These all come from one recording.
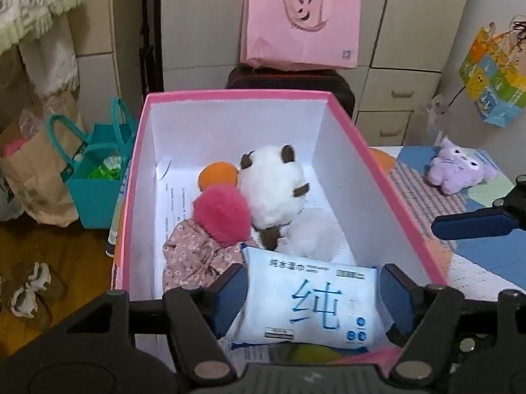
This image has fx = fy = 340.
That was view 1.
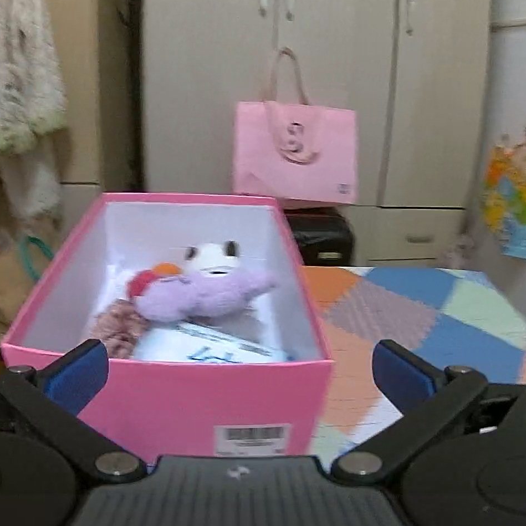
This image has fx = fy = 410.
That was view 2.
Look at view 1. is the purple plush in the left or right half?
right
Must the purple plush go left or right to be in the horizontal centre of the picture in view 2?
right
